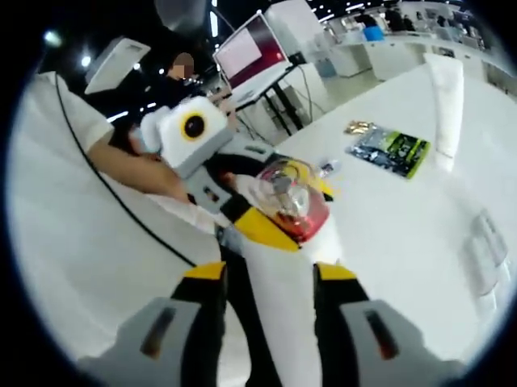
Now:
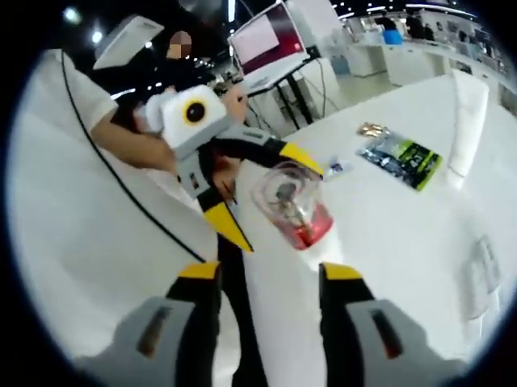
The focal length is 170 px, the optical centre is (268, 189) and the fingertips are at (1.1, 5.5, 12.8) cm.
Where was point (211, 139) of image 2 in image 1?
[213, 154]
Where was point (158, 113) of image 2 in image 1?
[155, 131]
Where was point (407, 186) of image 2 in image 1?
[397, 176]
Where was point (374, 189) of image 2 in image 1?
[365, 183]
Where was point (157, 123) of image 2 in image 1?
[154, 143]
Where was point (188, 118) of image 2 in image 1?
[187, 133]
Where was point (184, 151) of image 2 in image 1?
[186, 169]
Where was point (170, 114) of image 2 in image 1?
[167, 131]
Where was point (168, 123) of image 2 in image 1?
[166, 141]
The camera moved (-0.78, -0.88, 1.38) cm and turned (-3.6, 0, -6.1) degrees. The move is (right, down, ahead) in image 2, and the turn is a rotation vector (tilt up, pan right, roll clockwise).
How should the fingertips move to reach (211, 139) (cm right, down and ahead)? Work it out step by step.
Match in image 1: (213, 154)
Lens distortion: small
Without the rotation = (213, 154) rotated by (3.6, 0, 6.1) degrees = (217, 137)
Shift in x = 217 - 211 = 6 px, too small to triangulate
Depth ≈ 18.9 cm
Right of the camera ≈ -6.9 cm
Down from the camera ≈ -6.0 cm
Offset = (right, down, depth) - fingertips = (-6.9, -6.0, 18.9) - (1.1, 5.5, 12.8) = (-8.0, -11.5, 6.1) cm
Would closing now pinch that exact spot? no
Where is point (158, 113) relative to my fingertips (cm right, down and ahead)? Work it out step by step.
Match in image 1: (155, 131)
Lens distortion: too large to triangulate
Depth ≈ 14.5 cm
Right of the camera ≈ -12.3 cm
Down from the camera ≈ -8.5 cm
Offset = (right, down, depth) - fingertips = (-12.3, -8.5, 14.5) - (1.1, 5.5, 12.8) = (-13.4, -14.0, 1.7) cm
Would closing now pinch that exact spot? no
